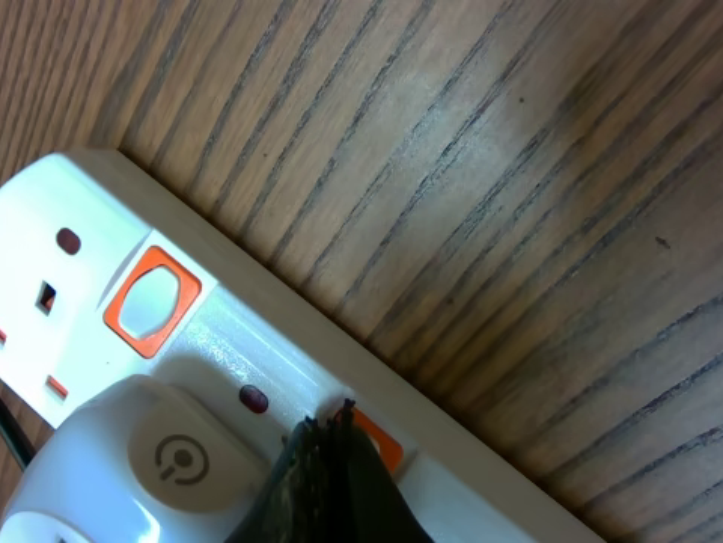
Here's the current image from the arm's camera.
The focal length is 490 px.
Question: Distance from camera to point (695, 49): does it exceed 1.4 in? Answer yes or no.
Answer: yes

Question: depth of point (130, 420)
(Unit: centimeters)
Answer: around 8.3 cm

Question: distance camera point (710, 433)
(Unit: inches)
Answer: around 3.8 in

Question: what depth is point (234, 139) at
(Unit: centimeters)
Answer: around 11.1 cm

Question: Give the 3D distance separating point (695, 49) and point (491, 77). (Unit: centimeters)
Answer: around 3.2 cm

